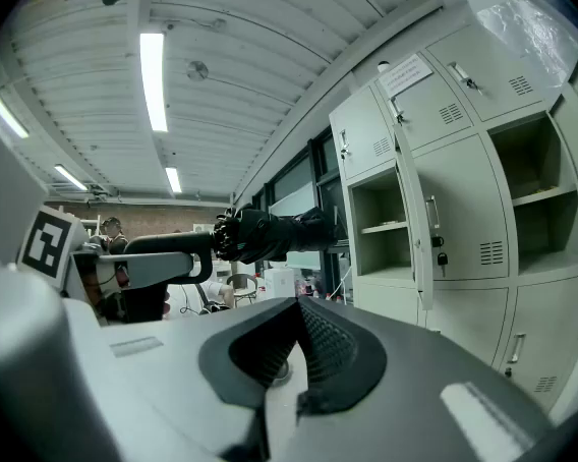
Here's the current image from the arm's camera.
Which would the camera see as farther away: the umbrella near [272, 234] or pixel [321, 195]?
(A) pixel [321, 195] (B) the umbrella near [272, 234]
A
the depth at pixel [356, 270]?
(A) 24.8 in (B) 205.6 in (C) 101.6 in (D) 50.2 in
A
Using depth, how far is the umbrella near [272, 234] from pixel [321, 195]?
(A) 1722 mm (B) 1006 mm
A
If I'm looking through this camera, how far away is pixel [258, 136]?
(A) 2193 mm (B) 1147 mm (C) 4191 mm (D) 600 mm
A
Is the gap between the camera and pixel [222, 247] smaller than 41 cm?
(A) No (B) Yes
B
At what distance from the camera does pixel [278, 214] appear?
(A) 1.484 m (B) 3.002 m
B
